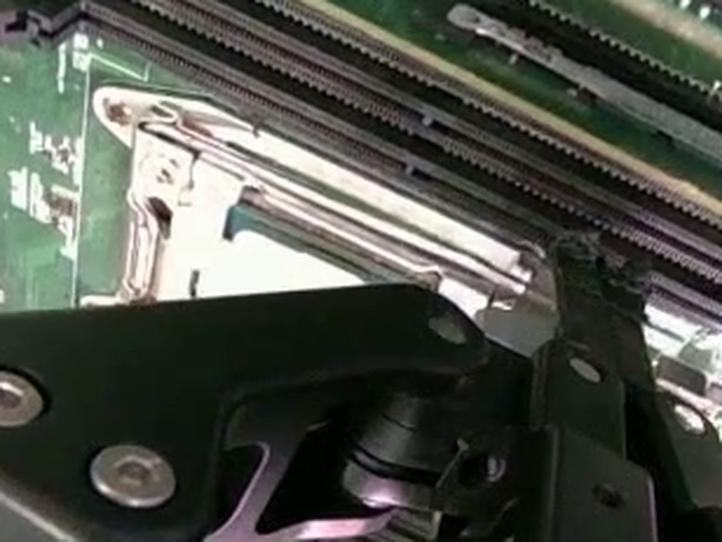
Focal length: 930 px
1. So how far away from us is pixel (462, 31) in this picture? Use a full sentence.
The camera is separated from pixel (462, 31) by 0.125 m.
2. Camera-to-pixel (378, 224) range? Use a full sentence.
From where the picture was taken, pixel (378, 224) is about 0.174 m away.
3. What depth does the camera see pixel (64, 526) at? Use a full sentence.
Pixel (64, 526) has a depth from the camera of 0.069 m.
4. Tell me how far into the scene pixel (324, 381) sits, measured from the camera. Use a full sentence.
From where the picture was taken, pixel (324, 381) is about 0.096 m away.
